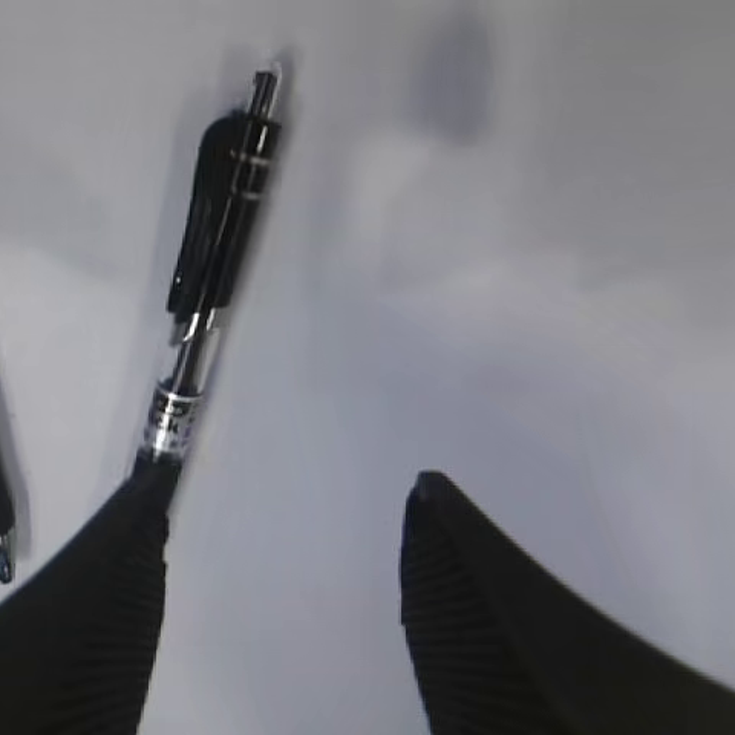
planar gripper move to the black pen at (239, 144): 0.7 centimetres left / 4.4 centimetres up
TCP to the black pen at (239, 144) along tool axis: 6.4 centimetres
